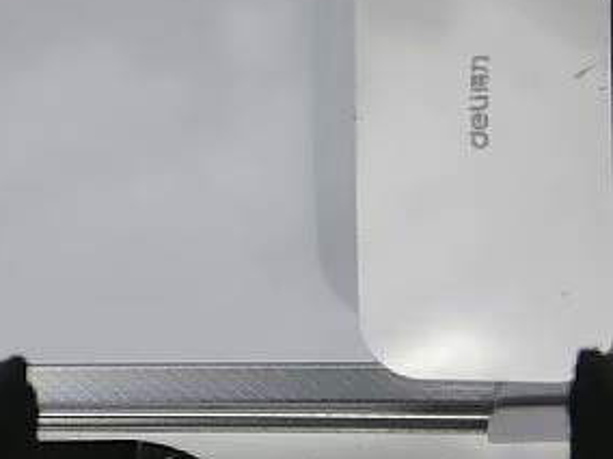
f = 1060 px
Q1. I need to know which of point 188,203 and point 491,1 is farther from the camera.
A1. point 188,203

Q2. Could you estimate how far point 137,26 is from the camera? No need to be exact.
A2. 32 centimetres

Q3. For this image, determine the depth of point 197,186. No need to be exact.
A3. 31 centimetres

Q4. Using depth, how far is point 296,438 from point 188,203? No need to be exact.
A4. 7 centimetres

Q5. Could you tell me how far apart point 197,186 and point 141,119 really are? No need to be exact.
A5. 3 centimetres

